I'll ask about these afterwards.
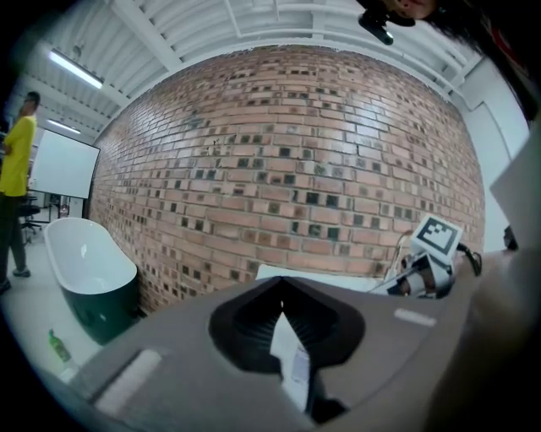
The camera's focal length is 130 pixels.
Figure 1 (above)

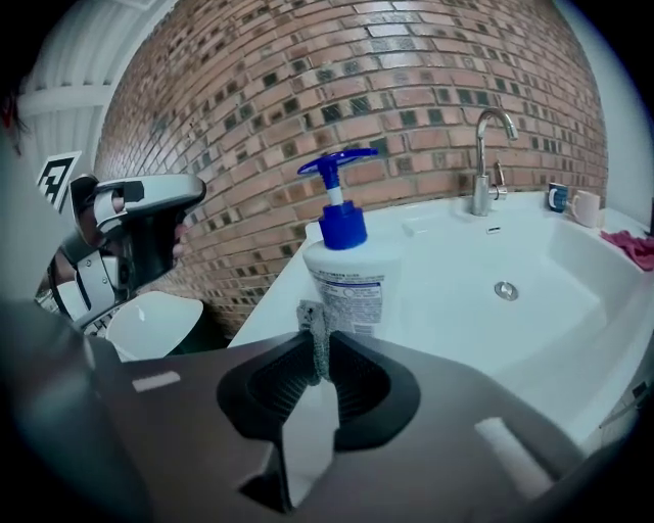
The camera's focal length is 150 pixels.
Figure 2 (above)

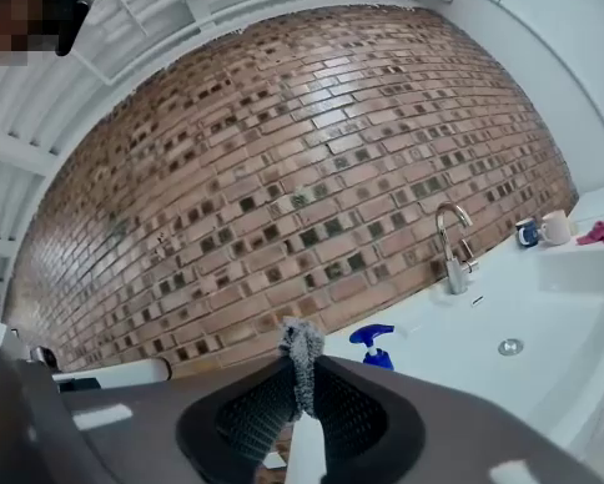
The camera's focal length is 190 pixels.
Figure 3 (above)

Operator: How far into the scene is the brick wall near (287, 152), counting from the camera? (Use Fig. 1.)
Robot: 492 millimetres
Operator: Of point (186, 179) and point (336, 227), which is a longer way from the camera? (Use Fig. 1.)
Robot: point (186, 179)
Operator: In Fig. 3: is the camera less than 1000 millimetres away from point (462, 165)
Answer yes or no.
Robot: yes
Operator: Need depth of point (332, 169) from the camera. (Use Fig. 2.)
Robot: 80 millimetres
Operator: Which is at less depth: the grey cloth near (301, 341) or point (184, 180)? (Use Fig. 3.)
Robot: the grey cloth near (301, 341)
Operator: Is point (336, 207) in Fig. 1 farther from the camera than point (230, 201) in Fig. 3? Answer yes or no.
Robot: no
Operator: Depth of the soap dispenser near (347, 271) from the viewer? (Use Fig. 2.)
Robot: 89 millimetres
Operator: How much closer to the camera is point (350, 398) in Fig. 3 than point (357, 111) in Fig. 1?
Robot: 395 millimetres
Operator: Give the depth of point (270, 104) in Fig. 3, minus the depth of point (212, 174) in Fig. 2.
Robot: 187 millimetres
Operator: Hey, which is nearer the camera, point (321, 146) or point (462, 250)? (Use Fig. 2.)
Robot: point (462, 250)
